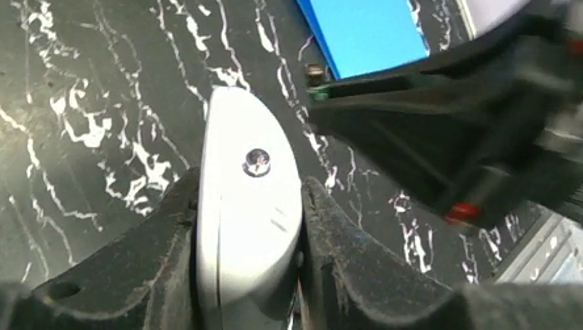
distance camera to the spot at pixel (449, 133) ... 9.6 in.
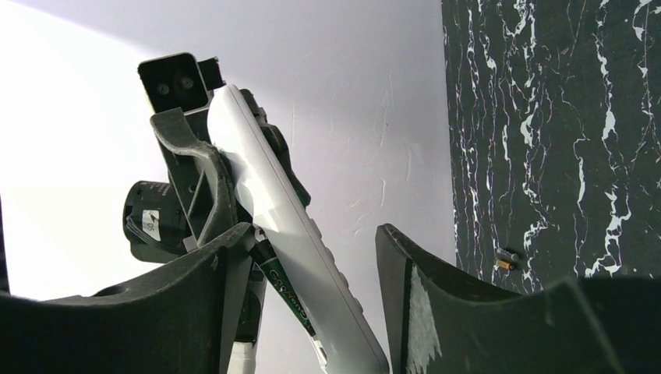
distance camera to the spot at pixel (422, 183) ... 28.8 in.
